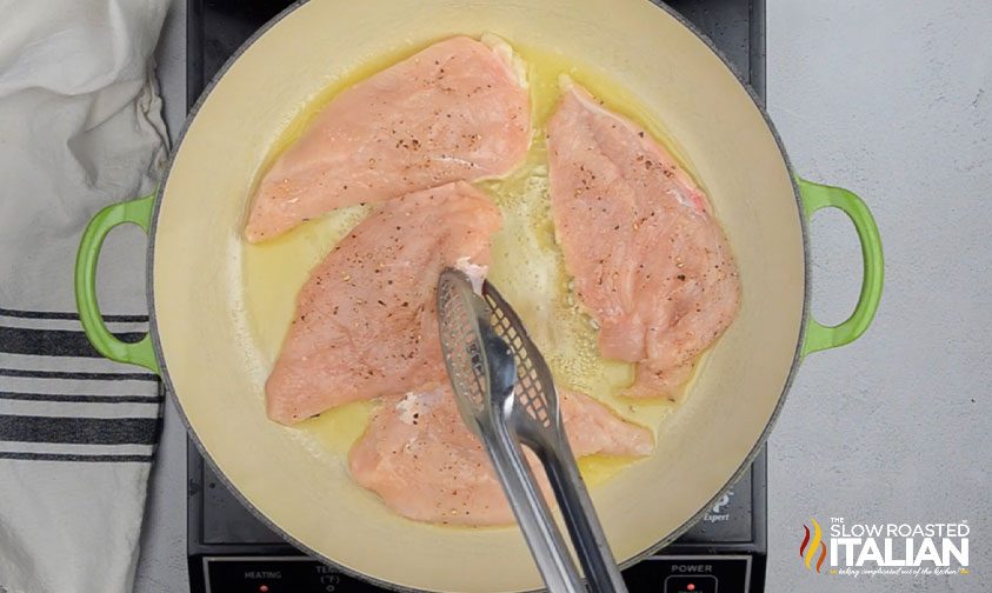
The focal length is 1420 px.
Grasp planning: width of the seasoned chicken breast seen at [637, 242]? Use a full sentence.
The seasoned chicken breast seen at [637, 242] has a width of 8.0 centimetres.

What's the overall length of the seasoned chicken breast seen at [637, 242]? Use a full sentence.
The overall length of the seasoned chicken breast seen at [637, 242] works out to 16.2 centimetres.

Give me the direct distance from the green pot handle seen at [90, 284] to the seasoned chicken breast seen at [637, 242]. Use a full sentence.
The Euclidean distance from the green pot handle seen at [90, 284] to the seasoned chicken breast seen at [637, 242] measures 27.6 centimetres.

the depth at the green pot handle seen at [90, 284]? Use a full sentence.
The estimated depth of the green pot handle seen at [90, 284] from the camera is 67.8 centimetres.

